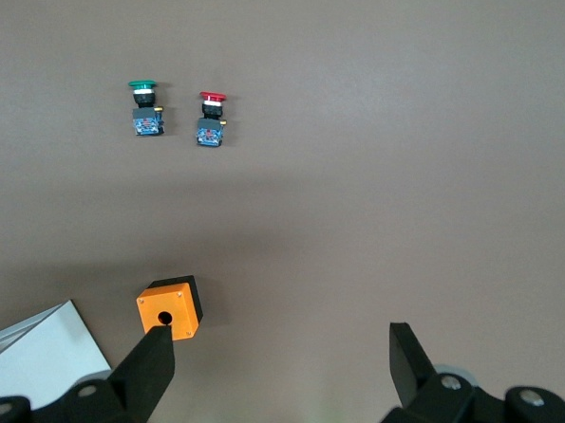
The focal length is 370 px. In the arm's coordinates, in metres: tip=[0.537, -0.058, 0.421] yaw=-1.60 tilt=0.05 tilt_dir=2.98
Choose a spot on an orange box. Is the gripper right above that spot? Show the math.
Orange box: at (169, 302)
Spot straight below the gripper: (298, 189)
Gap right in the image ≈ -0.196 m
Gap up in the image ≈ -0.161 m
Image right, in the arm's axes = (cos(yaw), sin(yaw)) = (cos(-1.60), sin(-1.60)) = (-0.029, -1.000)
Image up, in the arm's axes = (-sin(yaw), cos(yaw)) = (1.000, -0.029)
Move = gap right · image right + gap up · image up = -0.196 · (-0.029, -1.000) + (-0.161) · (1.000, -0.029) = (-0.155, 0.201) m
Target = tip + move = (0.537, -0.058) + (-0.155, 0.201) = (0.382, 0.143) m
Distance to move = √((-0.155)² + 0.201²) = 0.254 m
Lined up (within 0.02 m)? 0.254 ≥ 0.02, so no
